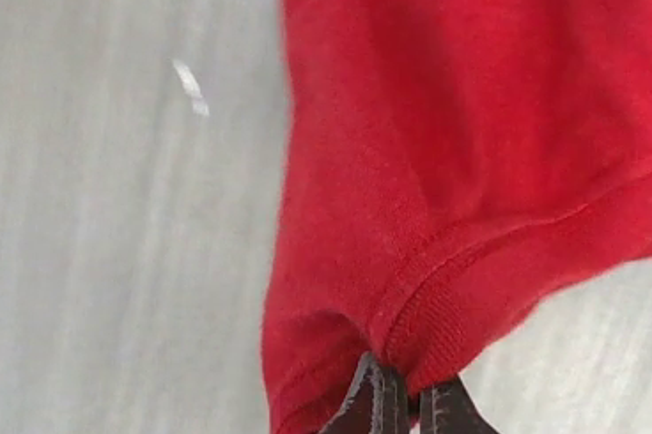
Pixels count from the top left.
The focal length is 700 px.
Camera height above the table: 10.7 inches
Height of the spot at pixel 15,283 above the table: 0.0 inches
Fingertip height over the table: 5.2 inches
